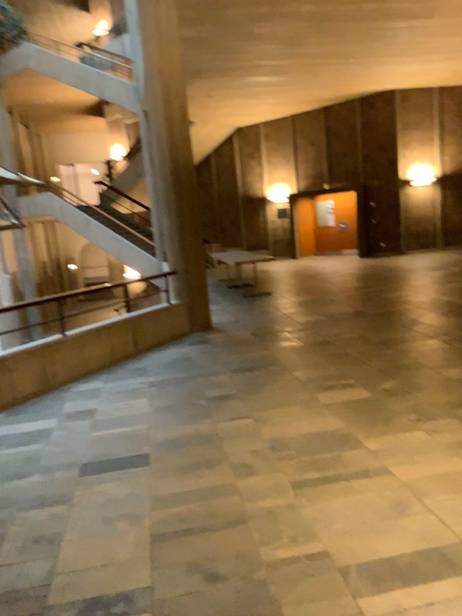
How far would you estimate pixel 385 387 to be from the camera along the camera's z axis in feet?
14.0

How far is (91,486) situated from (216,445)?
86cm

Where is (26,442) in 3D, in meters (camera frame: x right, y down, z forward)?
(-1.55, 1.03, 3.84)

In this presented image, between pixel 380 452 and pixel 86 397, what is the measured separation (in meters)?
2.82

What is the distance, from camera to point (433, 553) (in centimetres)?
225

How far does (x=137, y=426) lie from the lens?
13.1 ft

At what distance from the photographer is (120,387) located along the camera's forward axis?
4988mm

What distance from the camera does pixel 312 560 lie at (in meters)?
2.27

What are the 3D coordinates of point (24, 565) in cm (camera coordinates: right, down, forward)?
(-99, 124, 243)

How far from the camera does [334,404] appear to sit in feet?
13.2

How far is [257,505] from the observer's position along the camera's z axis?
2732mm

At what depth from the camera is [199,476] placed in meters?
3.10

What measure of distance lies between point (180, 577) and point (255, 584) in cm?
34

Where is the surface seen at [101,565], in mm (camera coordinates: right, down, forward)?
(-611, 1211, 2377)

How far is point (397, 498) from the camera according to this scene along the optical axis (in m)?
2.69

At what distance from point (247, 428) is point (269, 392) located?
2.37 feet

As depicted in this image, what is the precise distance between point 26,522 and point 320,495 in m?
1.61
